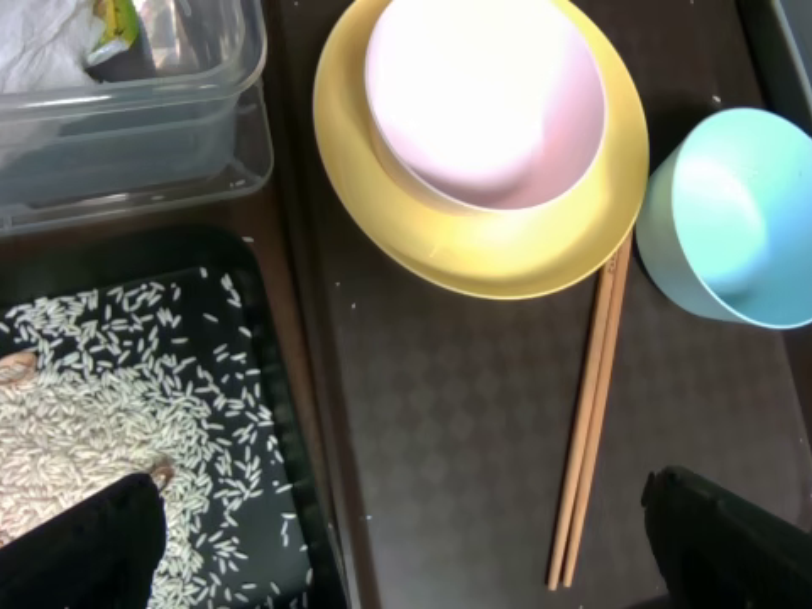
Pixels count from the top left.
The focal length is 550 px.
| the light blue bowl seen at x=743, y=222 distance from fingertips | 12.9 inches |
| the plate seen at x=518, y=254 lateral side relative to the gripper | Right |
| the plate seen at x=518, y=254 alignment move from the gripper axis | Right by 2.5 inches, down by 1.3 inches |
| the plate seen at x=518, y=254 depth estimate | 11.6 inches |
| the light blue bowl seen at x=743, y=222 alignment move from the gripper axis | Right by 8.3 inches, down by 1.1 inches |
